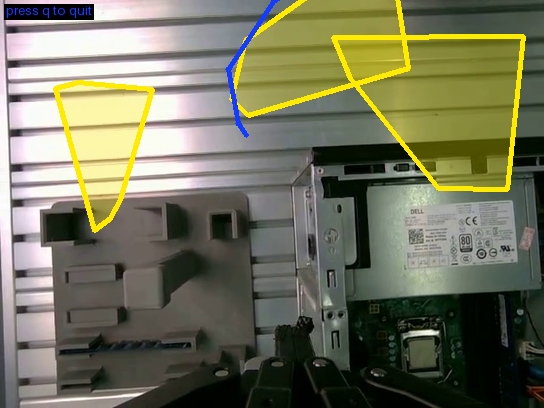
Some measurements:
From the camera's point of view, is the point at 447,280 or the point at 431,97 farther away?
the point at 431,97
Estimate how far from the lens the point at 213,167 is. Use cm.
38.0 cm
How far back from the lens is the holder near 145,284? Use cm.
23.2 cm
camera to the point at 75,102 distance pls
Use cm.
38.0 cm
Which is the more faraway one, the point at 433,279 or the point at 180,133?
the point at 180,133
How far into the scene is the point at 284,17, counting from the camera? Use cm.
38.8 cm
